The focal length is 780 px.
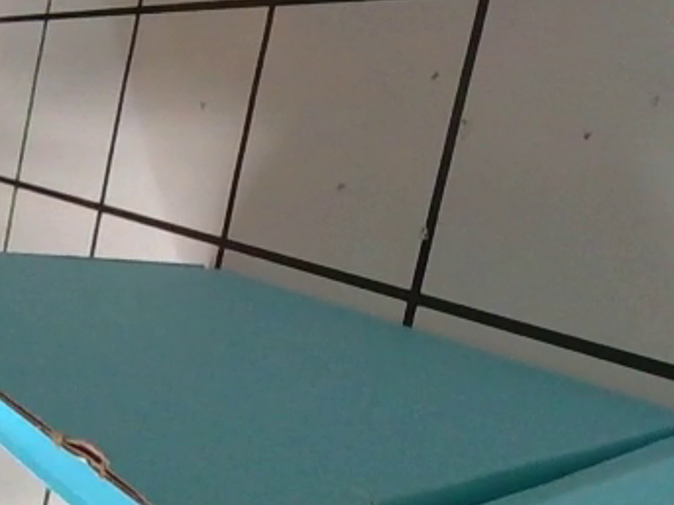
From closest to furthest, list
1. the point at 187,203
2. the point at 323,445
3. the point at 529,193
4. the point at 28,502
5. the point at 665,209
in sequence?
the point at 323,445 → the point at 665,209 → the point at 529,193 → the point at 187,203 → the point at 28,502

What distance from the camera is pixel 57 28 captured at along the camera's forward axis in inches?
17.36

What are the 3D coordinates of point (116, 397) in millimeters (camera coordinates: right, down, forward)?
(-38, 25, 132)

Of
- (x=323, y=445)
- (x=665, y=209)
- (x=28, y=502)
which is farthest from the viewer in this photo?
(x=28, y=502)

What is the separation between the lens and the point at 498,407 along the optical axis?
174mm

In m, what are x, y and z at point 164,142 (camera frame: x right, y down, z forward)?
(-0.081, -0.051, 0.359)

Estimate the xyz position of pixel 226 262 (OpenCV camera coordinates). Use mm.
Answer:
(-46, 4, 321)

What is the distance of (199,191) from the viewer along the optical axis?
0.338 m

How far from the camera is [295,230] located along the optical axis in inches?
11.70

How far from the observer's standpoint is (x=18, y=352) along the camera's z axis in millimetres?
148

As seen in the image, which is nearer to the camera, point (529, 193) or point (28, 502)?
point (529, 193)

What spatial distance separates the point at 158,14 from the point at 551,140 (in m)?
0.219

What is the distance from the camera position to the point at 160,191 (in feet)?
1.171

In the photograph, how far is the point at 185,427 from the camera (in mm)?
123

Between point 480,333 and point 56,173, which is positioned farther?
point 56,173

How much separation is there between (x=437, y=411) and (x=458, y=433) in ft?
0.044

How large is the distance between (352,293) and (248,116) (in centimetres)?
9.4

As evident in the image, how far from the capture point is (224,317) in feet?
0.718

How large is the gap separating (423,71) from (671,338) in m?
0.117

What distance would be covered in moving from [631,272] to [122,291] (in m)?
0.143

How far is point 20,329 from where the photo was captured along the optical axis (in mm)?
165

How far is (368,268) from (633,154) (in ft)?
0.304

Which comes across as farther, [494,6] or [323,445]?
[494,6]
